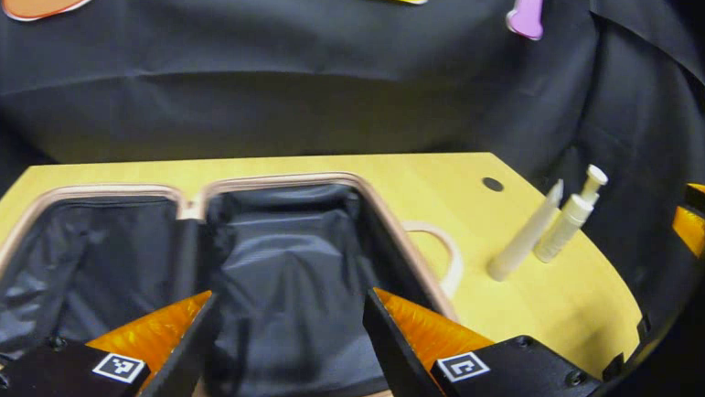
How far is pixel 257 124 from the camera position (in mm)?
434

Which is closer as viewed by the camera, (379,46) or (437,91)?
(379,46)

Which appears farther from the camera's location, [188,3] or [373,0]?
[373,0]

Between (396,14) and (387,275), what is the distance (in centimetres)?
43.3

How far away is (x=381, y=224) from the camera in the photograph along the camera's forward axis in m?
0.327

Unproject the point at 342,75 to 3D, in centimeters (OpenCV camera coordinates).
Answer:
(-1.0, -21.8, 41.8)

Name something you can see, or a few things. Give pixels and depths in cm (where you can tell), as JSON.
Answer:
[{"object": "white pump bottle", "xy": [570, 217]}, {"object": "white squeeze tube", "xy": [525, 244], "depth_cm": 31.4}, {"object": "pale wooden table", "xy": [539, 308]}]

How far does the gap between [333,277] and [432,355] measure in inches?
9.10

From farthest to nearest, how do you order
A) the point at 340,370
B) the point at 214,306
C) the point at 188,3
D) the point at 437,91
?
the point at 437,91
the point at 188,3
the point at 340,370
the point at 214,306

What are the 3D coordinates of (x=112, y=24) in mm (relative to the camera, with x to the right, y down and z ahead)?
(-330, -281, 230)

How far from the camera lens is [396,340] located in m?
0.099

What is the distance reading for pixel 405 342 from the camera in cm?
9.7

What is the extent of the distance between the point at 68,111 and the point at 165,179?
0.751 feet

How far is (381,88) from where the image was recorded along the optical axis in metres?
0.458

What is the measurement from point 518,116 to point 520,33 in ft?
0.777

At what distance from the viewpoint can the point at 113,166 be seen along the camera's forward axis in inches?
14.52

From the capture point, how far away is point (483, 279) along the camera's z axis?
359 millimetres

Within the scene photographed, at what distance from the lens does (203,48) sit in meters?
0.317
